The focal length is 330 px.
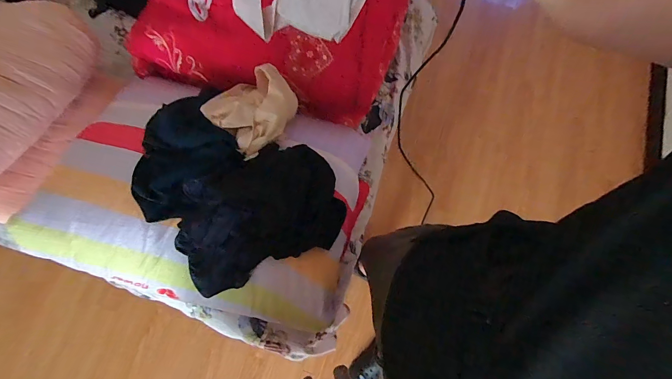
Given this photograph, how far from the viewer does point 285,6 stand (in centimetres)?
56.8

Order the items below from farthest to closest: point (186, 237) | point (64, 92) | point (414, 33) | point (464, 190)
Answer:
point (464, 190) → point (414, 33) → point (64, 92) → point (186, 237)

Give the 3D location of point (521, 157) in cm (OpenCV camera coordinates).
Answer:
(93.1, -16.3, 162.8)

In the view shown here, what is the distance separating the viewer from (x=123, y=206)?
61.3 centimetres

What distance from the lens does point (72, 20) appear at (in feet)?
2.44

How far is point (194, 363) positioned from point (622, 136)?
2.12 metres

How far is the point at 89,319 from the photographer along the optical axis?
116.0 centimetres

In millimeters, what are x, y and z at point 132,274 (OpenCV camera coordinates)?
(-393, 163, 633)

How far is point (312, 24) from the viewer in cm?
58.4

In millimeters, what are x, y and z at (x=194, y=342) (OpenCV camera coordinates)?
(-545, 588, 1259)

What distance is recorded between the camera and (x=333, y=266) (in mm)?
657

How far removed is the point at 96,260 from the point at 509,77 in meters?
1.74

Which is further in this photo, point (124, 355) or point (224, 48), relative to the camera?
point (124, 355)

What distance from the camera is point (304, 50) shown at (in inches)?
28.72

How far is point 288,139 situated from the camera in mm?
721

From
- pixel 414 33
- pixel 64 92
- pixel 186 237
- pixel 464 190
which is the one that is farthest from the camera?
pixel 464 190

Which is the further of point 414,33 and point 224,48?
point 414,33

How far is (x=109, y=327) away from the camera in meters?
1.17

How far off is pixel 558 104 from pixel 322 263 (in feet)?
5.13

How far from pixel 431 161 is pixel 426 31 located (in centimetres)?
63.3

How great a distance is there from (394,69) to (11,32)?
97.9 centimetres

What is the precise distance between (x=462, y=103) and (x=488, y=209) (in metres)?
0.54

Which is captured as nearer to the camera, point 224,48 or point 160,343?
point 224,48
